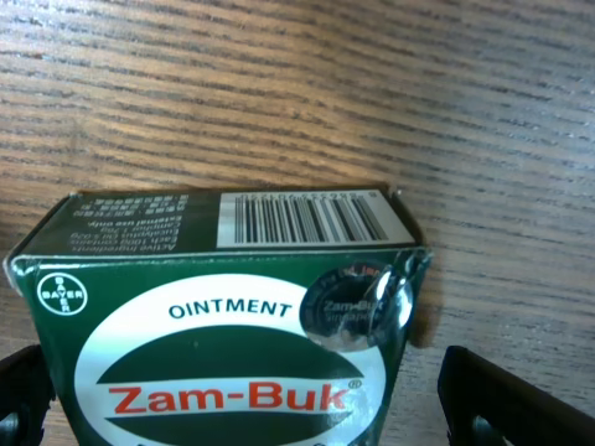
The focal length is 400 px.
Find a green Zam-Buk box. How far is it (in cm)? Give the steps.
Pixel: (221, 301)
Opposite edges: (35, 322), (410, 315)
Span in the image = √((410 − 35)² + (322 − 315)²) = 375 px
True span ≈ 6.2 cm
Depth = focal length × true span ÷ span in the image = 400 × 6.2 ÷ 375 = 6.6 cm
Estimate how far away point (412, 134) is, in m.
0.079
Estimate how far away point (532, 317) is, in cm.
10.0
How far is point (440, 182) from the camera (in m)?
0.084
